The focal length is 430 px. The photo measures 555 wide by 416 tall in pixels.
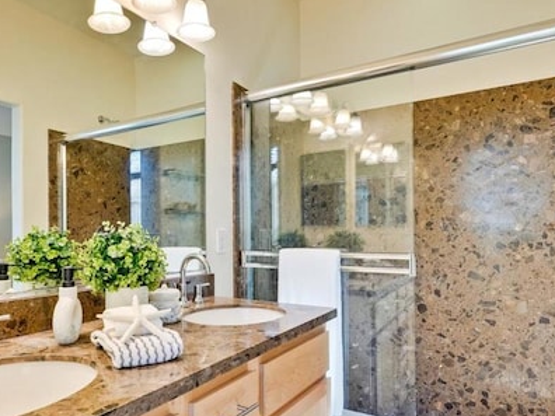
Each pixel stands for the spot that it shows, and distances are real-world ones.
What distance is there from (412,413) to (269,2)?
237 centimetres

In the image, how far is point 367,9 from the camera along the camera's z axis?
2.75 m

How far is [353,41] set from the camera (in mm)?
2782

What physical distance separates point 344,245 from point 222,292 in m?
0.67

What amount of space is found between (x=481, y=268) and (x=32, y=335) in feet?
7.06

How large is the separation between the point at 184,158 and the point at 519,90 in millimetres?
1703

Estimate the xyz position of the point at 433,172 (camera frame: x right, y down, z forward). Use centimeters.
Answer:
(83, -18, 251)

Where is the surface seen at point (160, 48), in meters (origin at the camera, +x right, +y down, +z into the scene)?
(-0.47, -0.63, 1.70)

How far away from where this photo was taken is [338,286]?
7.02 feet

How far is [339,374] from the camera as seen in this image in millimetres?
2124

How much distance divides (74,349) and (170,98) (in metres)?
1.13

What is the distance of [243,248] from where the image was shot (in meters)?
2.19

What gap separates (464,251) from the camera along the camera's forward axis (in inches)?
95.8

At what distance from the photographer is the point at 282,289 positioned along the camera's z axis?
2188 mm

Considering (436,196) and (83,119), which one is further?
(436,196)

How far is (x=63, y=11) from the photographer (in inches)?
51.3

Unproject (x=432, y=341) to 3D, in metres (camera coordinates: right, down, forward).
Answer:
(0.82, 0.73, 2.47)

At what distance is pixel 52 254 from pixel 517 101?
2.27 m

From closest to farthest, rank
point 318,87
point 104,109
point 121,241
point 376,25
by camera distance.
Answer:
point 121,241 → point 104,109 → point 318,87 → point 376,25

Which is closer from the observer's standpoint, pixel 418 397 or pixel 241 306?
pixel 241 306

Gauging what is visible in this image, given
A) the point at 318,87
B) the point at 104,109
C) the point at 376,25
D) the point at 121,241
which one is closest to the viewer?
the point at 121,241

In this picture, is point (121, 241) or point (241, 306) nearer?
point (121, 241)

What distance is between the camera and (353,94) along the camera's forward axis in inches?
91.0
